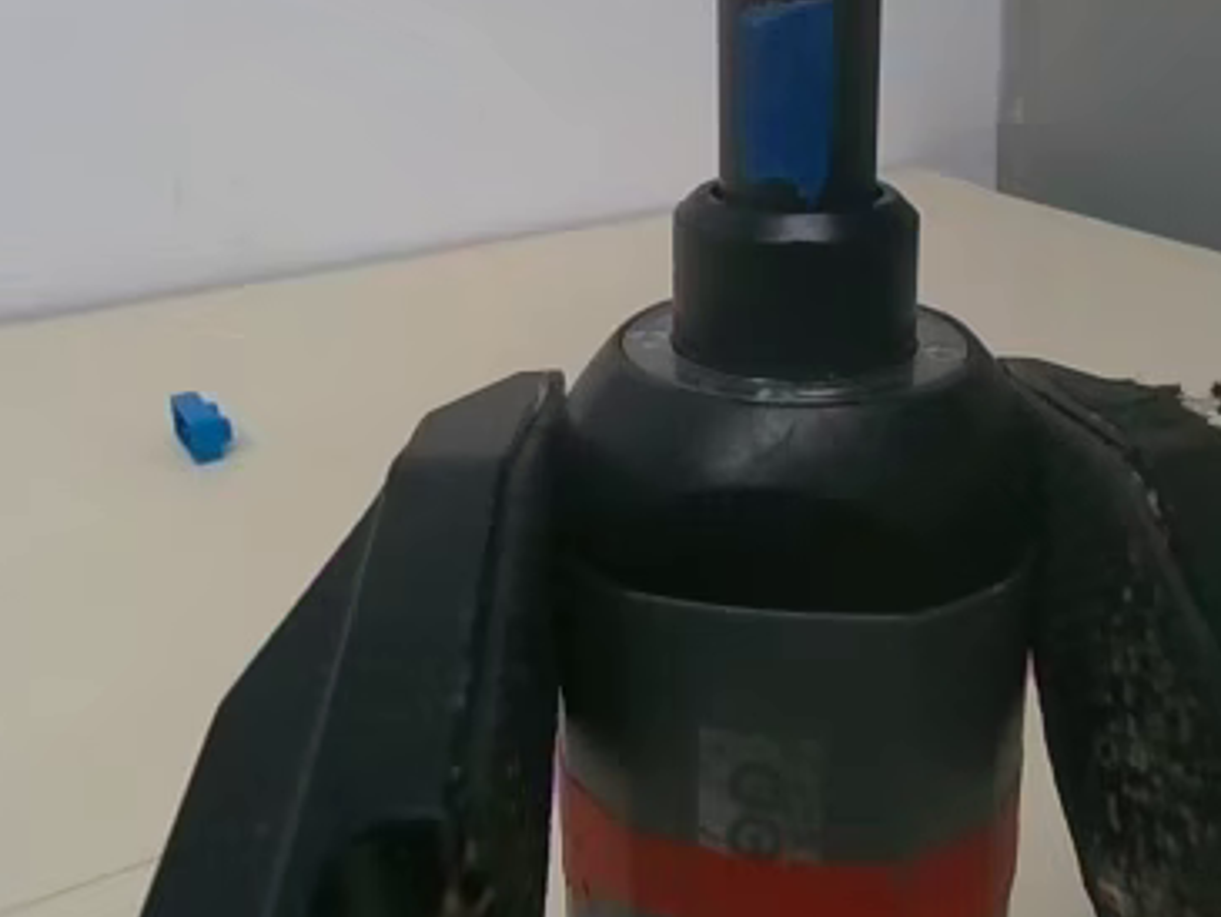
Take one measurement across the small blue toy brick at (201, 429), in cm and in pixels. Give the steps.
True span ≈ 3.1 cm
Edge pixels: (170, 398), (227, 455)
Span in the image = √((227 − 170)² + (455 − 398)²) = 81 px
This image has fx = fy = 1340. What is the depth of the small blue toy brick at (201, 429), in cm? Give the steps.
Distance = focal length × true span / span in the image = 1340 × 3.1 / 81 = 51.3 cm
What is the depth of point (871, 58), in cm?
8.2
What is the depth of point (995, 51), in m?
0.964
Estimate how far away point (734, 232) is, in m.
0.083
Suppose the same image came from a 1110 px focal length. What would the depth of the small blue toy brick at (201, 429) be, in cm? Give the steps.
Distance = focal length × true span / span in the image = 1110 × 3.1 / 81 = 42.5 cm
